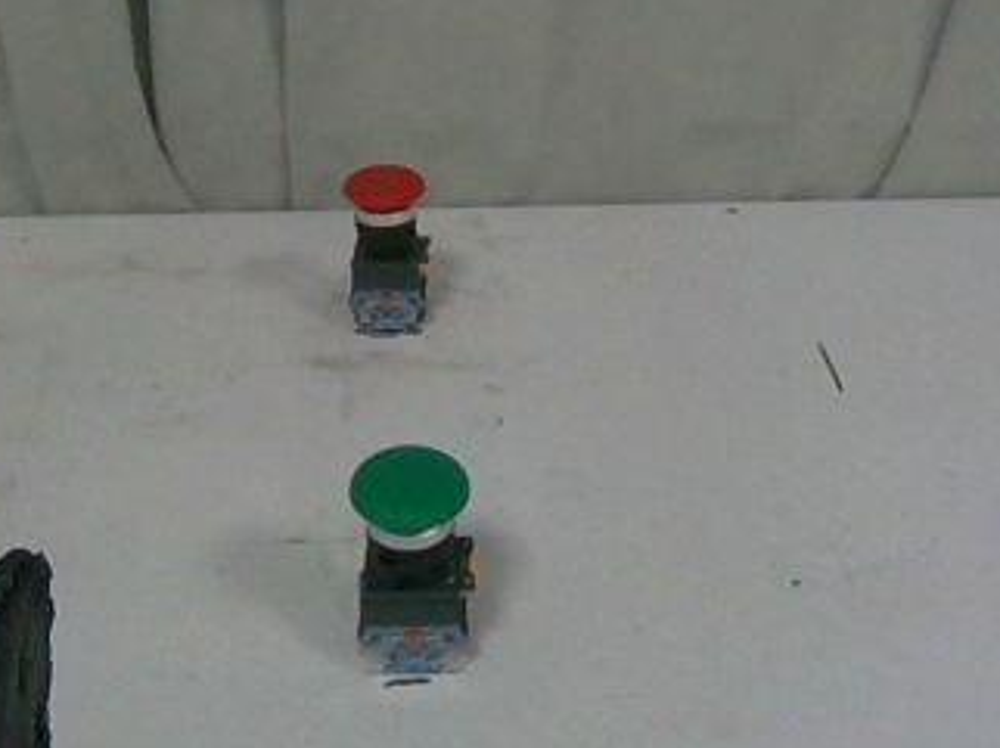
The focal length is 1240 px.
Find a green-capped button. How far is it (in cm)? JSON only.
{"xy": [408, 488], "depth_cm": 39.1}
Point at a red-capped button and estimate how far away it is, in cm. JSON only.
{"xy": [380, 187], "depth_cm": 57.7}
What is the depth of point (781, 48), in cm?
64.2
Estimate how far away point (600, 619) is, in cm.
44.2
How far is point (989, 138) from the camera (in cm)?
67.5
